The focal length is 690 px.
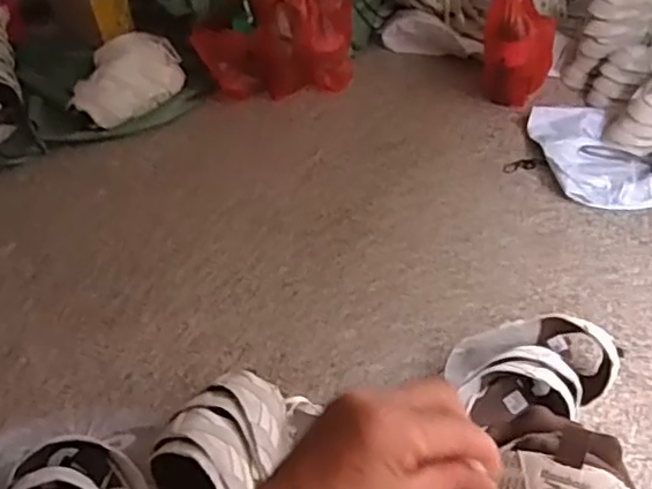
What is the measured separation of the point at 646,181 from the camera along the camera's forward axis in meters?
1.34

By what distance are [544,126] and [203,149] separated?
0.76m

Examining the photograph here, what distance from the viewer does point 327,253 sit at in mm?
1280

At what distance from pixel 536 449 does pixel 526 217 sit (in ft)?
3.26

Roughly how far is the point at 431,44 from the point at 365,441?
1685 mm

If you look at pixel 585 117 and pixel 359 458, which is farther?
pixel 585 117

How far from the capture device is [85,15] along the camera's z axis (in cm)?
177.8

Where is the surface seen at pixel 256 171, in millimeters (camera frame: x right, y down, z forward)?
(-146, -154, 1483)

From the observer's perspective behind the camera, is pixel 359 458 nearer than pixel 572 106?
Yes

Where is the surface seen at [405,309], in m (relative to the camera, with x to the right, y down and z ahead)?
(0.136, 0.112, 1.159)

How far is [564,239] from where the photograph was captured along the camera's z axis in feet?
4.12

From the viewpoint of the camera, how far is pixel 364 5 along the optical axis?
1856mm

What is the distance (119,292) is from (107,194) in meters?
0.32

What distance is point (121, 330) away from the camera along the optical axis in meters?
1.17

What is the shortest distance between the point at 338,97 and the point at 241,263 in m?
0.61

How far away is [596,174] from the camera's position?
1366 mm

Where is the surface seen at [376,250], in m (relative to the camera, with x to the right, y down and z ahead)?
(0.095, 0.012, 1.275)

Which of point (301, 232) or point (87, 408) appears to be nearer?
point (87, 408)

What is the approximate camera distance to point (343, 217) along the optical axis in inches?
53.35

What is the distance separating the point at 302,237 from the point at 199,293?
231 millimetres

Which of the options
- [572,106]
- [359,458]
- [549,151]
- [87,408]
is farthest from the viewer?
[572,106]

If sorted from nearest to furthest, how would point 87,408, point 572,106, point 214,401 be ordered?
point 214,401 < point 87,408 < point 572,106

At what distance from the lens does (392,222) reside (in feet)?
4.36
